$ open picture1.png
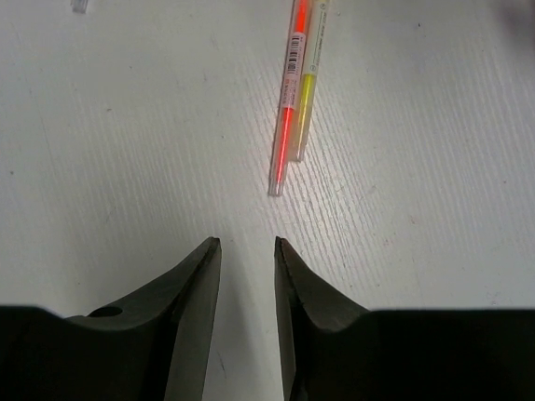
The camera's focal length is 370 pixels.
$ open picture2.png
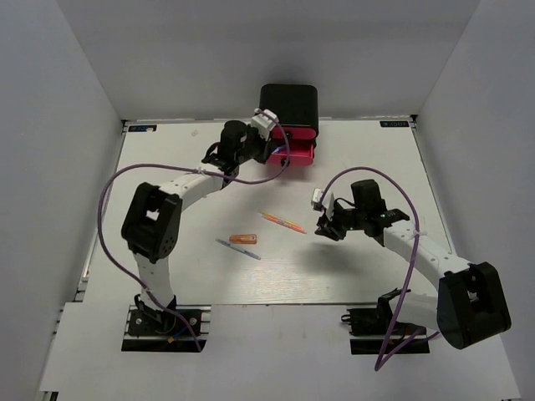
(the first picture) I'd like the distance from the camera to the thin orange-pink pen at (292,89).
~22.5 cm
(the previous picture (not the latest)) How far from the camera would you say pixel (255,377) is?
~22.1 cm
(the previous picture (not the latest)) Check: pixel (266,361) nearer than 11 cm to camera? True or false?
false
